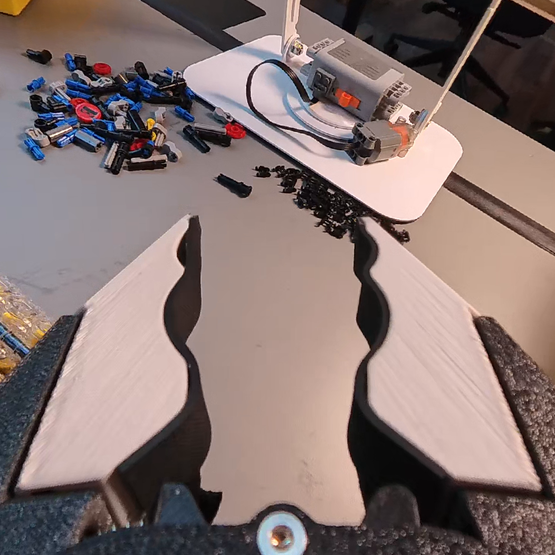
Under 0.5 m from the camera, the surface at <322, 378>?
yes
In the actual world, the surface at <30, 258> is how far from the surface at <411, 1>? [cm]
321.9
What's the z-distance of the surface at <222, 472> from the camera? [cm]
18.4
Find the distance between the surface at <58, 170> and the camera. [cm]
25.6
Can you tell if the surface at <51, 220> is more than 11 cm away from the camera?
yes
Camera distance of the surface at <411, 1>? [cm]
270.3
